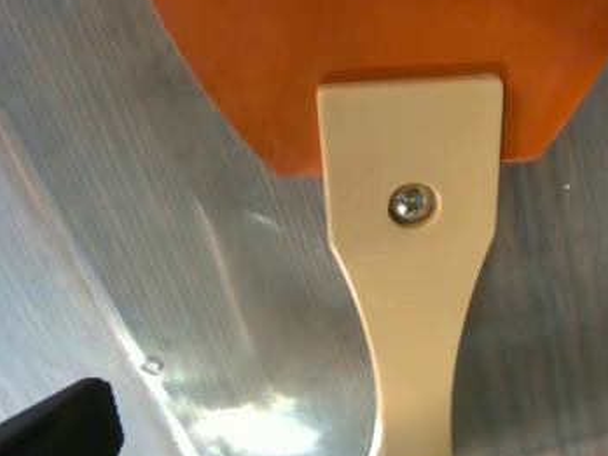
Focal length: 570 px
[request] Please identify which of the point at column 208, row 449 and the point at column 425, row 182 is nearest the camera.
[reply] the point at column 425, row 182
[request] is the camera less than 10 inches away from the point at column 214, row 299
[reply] yep
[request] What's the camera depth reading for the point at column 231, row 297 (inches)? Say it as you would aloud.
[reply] six inches
